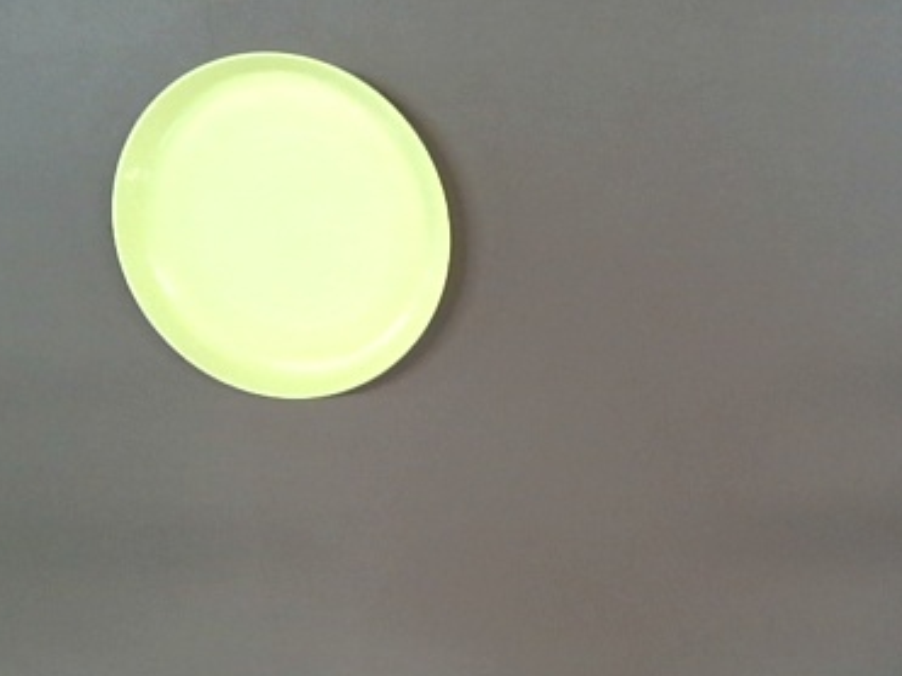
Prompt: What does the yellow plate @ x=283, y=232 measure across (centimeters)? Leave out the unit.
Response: 18.6

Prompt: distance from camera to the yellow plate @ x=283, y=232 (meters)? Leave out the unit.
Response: 0.529

